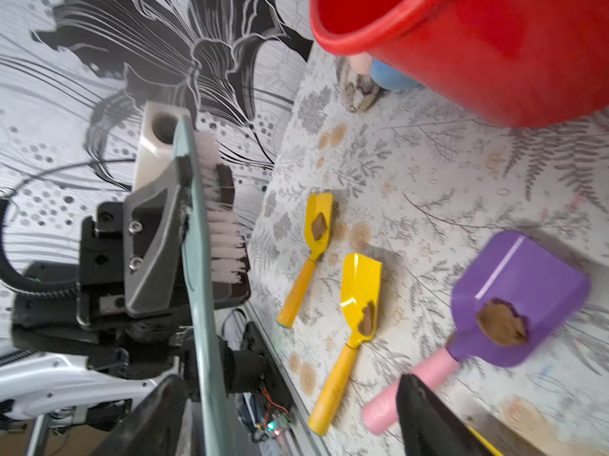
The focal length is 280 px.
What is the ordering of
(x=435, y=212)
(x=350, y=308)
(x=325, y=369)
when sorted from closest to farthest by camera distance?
1. (x=435, y=212)
2. (x=350, y=308)
3. (x=325, y=369)

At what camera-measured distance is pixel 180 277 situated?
14.5cm

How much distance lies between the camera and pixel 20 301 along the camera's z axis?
0.591ft

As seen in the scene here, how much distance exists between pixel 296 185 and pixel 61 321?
16.41 inches

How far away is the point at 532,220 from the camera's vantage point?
22.8 cm

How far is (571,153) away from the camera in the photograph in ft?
0.71

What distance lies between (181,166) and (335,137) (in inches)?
15.34

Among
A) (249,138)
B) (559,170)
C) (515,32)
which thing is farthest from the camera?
(249,138)

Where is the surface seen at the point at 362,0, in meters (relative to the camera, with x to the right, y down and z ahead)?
(0.046, -0.171, 0.229)

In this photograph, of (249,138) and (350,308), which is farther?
(249,138)

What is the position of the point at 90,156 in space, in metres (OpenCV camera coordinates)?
(-0.434, -0.134, 0.544)

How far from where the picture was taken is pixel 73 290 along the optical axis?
19.6 centimetres

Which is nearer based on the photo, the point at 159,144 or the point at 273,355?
the point at 159,144

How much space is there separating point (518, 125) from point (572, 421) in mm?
200

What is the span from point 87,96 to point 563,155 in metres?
0.70

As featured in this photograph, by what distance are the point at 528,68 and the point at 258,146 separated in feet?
1.95

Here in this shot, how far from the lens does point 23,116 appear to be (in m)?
0.48

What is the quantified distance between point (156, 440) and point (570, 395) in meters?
0.25

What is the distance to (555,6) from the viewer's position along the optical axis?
13.3 centimetres

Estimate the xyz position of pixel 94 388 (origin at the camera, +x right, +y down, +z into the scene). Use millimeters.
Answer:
(-255, 181, 323)

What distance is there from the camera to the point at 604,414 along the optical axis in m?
0.17

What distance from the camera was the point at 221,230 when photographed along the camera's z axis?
0.434 feet

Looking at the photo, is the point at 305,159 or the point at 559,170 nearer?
the point at 559,170
